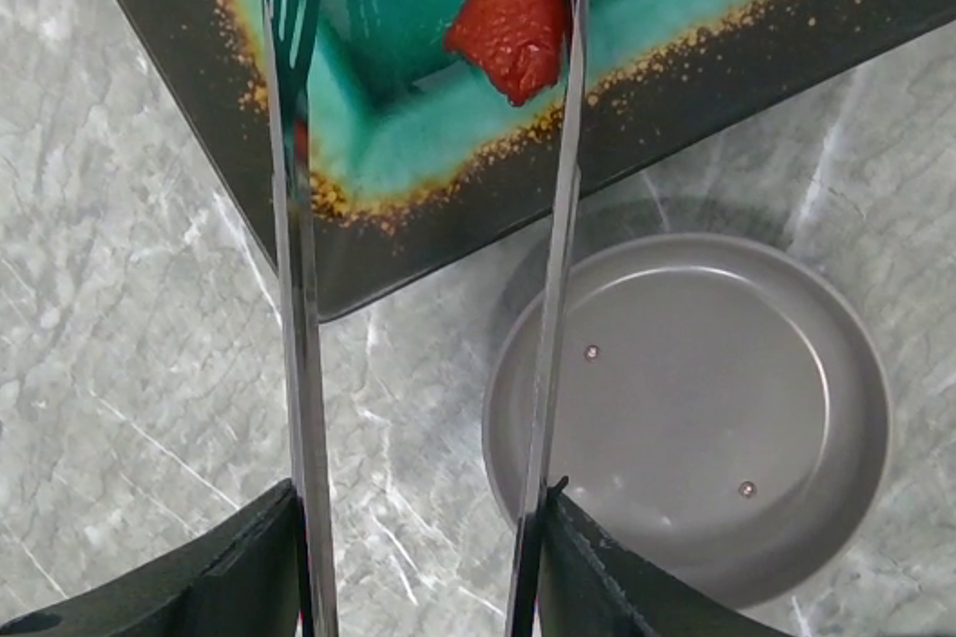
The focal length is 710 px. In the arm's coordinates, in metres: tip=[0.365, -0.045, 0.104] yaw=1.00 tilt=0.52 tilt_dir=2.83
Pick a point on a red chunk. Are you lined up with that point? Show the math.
Red chunk: at (509, 29)
Going straight down, the gripper lands at: (475, 364)
Error right in the picture ≈ 0.011 m
Error up in the picture ≈ 0.095 m
Picture right, in the arm's axes = (cos(yaw), sin(yaw)) = (cos(1.00), sin(1.00)) = (0.540, 0.841)
Picture up, in the arm's axes = (-sin(yaw), cos(yaw)) = (-0.841, 0.540)
Move = error right × picture right + error up × picture up = 0.011 × (0.540, 0.841) + 0.095 × (-0.841, 0.540) = (-0.074, 0.061) m
Target = tip + move = (0.365, -0.045) + (-0.074, 0.061) = (0.291, 0.016) m
Distance to move = √((-0.074)² + 0.061²) = 0.096 m
Lined up (within 0.02 m)? 0.096 ≥ 0.02, so no
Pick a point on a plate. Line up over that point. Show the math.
Plate: at (690, 91)
Going straight down, the gripper lands at: (475, 364)
Error right in the picture ≈ 0.056 m
Error up in the picture ≈ 0.082 m
Picture right, in the arm's axes = (cos(yaw), sin(yaw)) = (cos(1.00), sin(1.00)) = (0.540, 0.841)
Picture up, in the arm's axes = (-sin(yaw), cos(yaw)) = (-0.841, 0.540)
Move = error right × picture right + error up × picture up = 0.056 × (0.540, 0.841) + 0.082 × (-0.841, 0.540) = (-0.039, 0.091) m
Target = tip + move = (0.365, -0.045) + (-0.039, 0.091) = (0.326, 0.046) m
Distance to move = √((-0.039)² + 0.091²) = 0.099 m
Lined up to begin with (within 0.02 m)? 0.099 ≥ 0.02, so no
